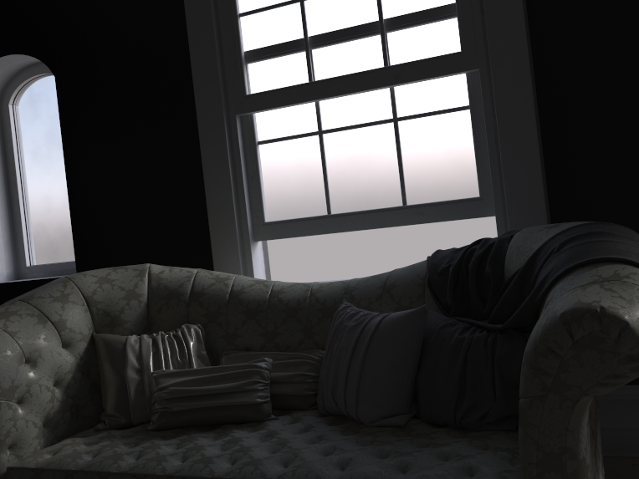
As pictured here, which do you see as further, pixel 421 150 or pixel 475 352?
pixel 421 150

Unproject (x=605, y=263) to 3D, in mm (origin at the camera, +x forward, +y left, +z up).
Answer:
(2270, -865, -73)

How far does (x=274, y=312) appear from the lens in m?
3.49

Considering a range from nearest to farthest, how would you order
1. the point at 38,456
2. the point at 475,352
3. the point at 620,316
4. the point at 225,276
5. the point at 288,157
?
the point at 620,316
the point at 475,352
the point at 38,456
the point at 225,276
the point at 288,157

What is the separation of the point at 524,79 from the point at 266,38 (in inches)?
56.3

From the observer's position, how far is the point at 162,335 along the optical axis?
11.3ft

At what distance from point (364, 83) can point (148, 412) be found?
194 centimetres

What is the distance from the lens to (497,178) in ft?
11.8

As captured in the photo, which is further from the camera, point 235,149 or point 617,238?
point 235,149

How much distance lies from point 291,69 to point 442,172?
1.00 meters

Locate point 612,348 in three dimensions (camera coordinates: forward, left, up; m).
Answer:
(1.95, -0.76, -0.28)

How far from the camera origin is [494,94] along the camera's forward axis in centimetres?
355

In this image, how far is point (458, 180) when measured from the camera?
148 inches

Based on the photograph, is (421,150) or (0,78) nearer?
(421,150)

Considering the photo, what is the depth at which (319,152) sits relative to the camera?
4.04 m

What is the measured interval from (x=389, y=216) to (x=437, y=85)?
708 mm

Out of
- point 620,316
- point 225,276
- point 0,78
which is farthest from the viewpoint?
point 0,78

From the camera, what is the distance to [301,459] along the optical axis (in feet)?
8.29

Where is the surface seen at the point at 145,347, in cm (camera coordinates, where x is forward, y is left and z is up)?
(338, 80, -49)

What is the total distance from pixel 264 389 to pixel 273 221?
4.16ft

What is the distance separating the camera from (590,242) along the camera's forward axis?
2423 mm

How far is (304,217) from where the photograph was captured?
4083 mm

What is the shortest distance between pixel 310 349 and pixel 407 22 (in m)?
1.71
